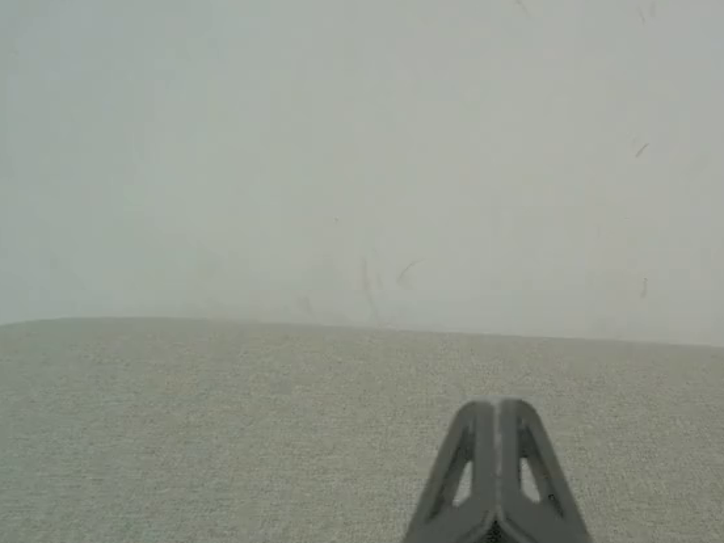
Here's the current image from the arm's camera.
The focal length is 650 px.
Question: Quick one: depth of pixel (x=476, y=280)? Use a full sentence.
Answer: The distance between the lens and pixel (x=476, y=280) is 58.9 cm.

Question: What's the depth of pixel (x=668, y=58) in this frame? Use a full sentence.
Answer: The camera sees pixel (x=668, y=58) at a depth of 48.2 cm.

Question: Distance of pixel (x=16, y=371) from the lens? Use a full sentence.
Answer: Relative to the camera, pixel (x=16, y=371) sits at a depth of 44.0 cm.

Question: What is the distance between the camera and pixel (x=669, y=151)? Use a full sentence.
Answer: In camera coordinates, pixel (x=669, y=151) has a depth of 51.2 cm.

